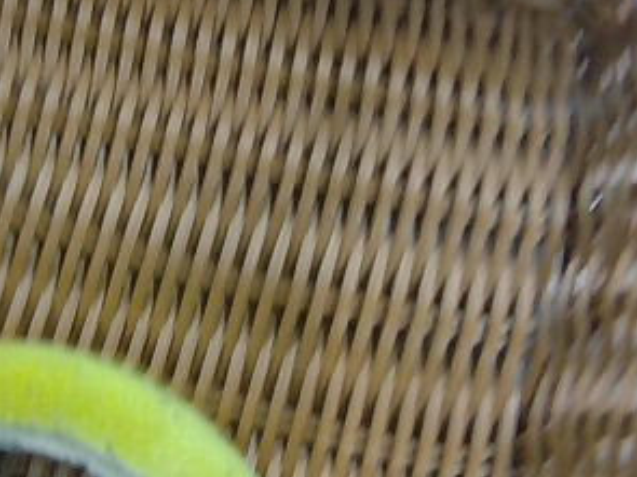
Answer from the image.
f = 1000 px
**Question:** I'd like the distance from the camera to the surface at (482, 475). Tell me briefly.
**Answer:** The camera is separated from the surface at (482, 475) by 24.4 cm.

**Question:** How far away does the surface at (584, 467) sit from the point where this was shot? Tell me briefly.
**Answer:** The z-distance from the camera to the surface at (584, 467) is 23.1 cm.

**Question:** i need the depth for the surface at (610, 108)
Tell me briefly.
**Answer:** The depth of the surface at (610, 108) is 24.7 cm.

